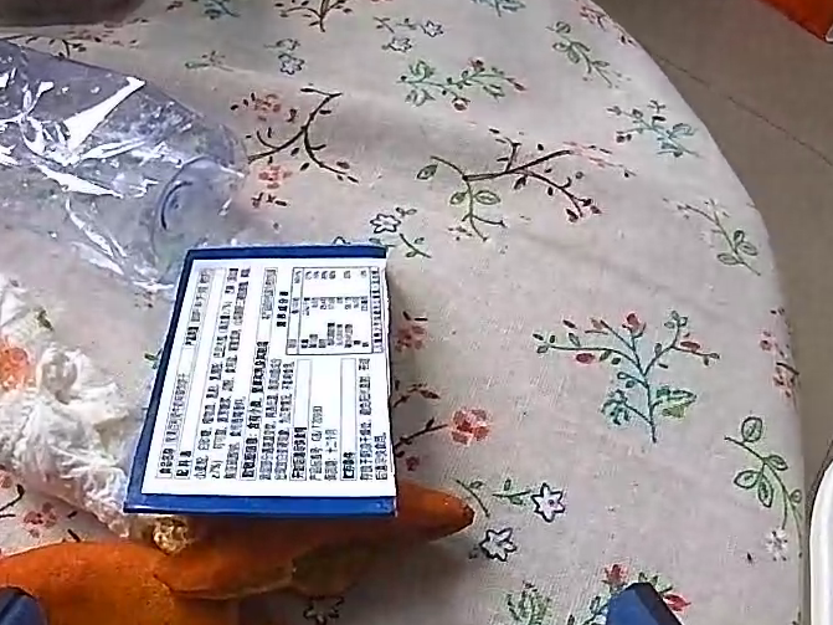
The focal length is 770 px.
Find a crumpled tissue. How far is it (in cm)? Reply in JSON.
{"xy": [34, 390], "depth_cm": 18.7}
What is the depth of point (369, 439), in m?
0.165
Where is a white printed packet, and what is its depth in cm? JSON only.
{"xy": [276, 384], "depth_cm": 17.7}
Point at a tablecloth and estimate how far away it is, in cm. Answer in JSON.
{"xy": [456, 104], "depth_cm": 27.9}
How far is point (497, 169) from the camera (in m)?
0.249
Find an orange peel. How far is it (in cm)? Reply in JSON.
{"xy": [183, 614], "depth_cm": 17.0}
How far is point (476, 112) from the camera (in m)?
0.278
